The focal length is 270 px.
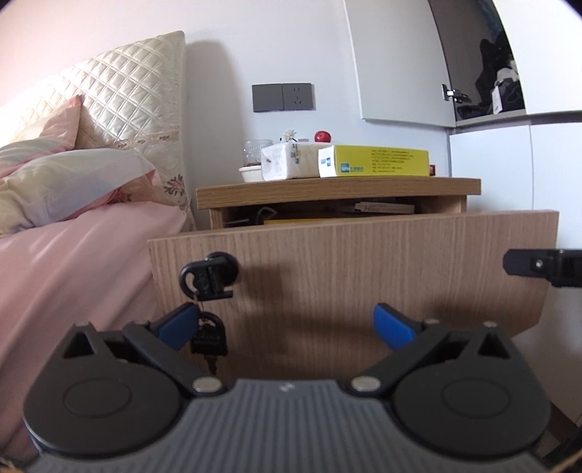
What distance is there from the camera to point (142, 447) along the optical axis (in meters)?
0.034

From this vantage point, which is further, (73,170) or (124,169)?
(124,169)

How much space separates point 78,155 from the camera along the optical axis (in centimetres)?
31.8

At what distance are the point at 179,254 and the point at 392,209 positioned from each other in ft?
1.226

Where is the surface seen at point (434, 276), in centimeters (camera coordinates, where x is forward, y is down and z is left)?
(17.6, 2.9, -10.5)

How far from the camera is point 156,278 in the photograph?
159 mm

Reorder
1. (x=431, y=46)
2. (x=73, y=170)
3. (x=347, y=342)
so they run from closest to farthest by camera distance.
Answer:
(x=347, y=342), (x=73, y=170), (x=431, y=46)

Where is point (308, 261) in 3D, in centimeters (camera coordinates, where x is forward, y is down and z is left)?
(16.5, 1.6, -1.1)

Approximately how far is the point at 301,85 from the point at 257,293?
2.287 ft

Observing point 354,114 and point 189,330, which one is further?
point 354,114

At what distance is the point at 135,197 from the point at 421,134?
840 mm

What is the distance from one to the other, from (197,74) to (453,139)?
2.676ft

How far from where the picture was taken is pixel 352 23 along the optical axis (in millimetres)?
626

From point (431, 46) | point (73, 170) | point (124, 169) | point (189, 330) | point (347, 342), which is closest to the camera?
point (189, 330)

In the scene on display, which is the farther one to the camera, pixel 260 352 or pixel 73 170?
pixel 73 170

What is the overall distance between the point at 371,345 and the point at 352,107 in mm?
709

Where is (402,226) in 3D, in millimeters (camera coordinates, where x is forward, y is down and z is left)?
(166, -7, -73)

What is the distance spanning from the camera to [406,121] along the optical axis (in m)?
0.712

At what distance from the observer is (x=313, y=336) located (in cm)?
17.6

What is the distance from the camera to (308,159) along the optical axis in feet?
1.268

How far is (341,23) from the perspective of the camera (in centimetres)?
64.4

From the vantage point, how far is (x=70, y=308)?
164 mm

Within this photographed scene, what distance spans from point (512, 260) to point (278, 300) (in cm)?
16.1
